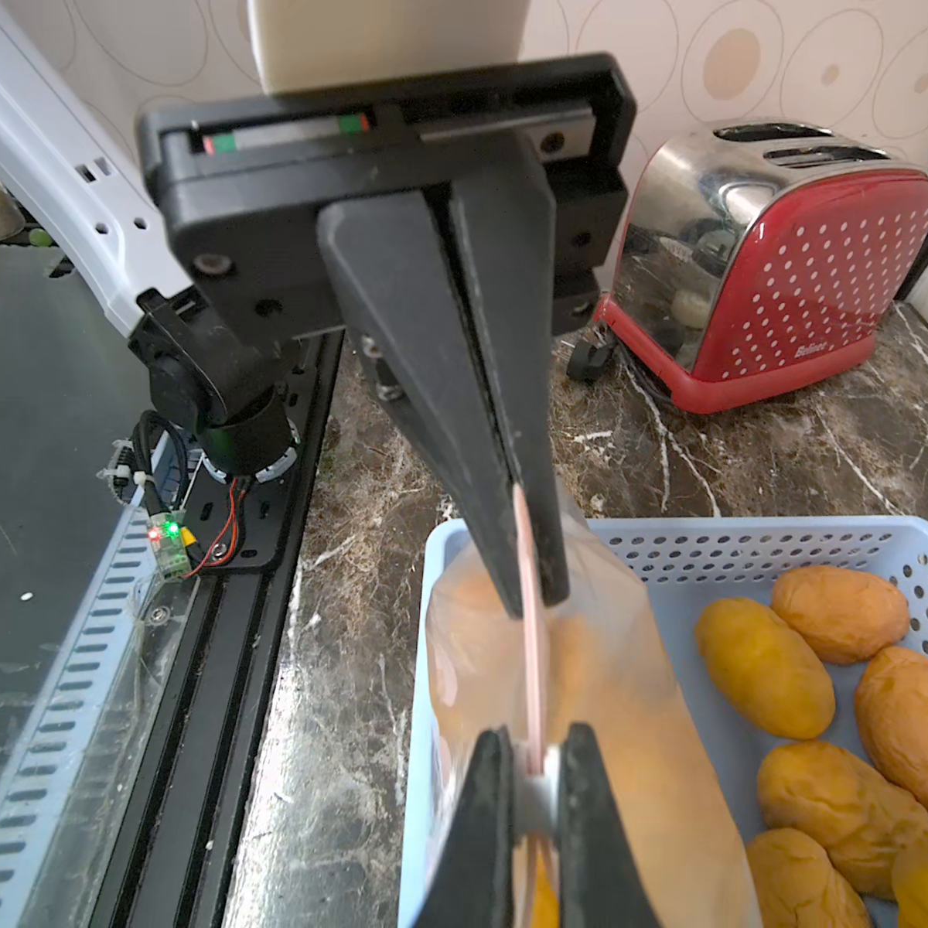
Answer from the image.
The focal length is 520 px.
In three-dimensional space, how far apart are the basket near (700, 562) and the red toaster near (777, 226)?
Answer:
about 9.4 inches
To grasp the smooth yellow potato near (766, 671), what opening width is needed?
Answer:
about 2.2 inches
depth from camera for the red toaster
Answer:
about 15.2 inches
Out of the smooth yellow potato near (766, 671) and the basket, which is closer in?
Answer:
the smooth yellow potato
